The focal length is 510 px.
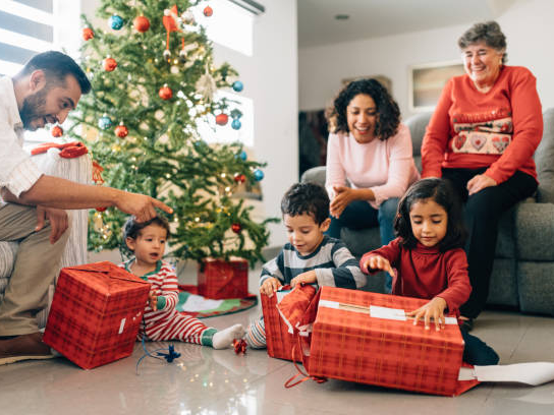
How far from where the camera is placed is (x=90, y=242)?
2.47m

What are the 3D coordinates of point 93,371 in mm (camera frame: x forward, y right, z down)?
(1472, -530, 474)

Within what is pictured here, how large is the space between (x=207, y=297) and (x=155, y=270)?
83 centimetres

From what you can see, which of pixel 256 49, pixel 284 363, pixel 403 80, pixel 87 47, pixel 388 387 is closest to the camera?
pixel 388 387

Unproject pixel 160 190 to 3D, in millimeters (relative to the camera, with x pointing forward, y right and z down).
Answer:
(2691, -615, -89)

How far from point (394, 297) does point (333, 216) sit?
2.68 ft

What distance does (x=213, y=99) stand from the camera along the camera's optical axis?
8.57ft

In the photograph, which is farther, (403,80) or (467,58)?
(403,80)

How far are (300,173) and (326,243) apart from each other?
459 cm

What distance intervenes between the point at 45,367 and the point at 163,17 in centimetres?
166

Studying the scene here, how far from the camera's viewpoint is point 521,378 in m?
1.30

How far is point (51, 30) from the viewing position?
2.96 meters

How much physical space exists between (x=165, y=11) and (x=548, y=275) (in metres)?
2.09

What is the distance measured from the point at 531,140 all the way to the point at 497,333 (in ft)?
2.74

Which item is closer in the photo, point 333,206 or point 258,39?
point 333,206

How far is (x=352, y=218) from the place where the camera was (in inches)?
91.7

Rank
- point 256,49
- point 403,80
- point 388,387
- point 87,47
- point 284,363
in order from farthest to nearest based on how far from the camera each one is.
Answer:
point 403,80 > point 256,49 > point 87,47 > point 284,363 > point 388,387

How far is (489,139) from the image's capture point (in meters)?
2.26

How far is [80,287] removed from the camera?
149cm

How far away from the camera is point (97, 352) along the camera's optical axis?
1.49m

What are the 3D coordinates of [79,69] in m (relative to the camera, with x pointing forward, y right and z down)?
(1.61, -0.62, -0.44)

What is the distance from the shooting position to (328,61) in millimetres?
7061

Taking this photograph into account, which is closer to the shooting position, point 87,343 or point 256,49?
point 87,343
